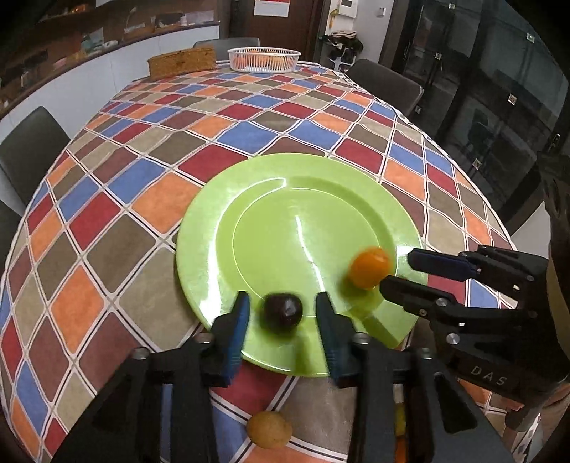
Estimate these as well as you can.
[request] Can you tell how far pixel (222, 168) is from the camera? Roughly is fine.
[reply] 0.24 metres.
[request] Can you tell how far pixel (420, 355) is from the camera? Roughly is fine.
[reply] 0.06 metres.
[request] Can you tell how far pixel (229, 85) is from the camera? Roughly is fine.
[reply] 0.45 metres.
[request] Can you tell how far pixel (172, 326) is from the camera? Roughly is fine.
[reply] 0.14 metres.
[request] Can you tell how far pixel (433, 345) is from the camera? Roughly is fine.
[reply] 0.15 metres.
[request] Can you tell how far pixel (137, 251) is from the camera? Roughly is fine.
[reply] 0.17 metres.
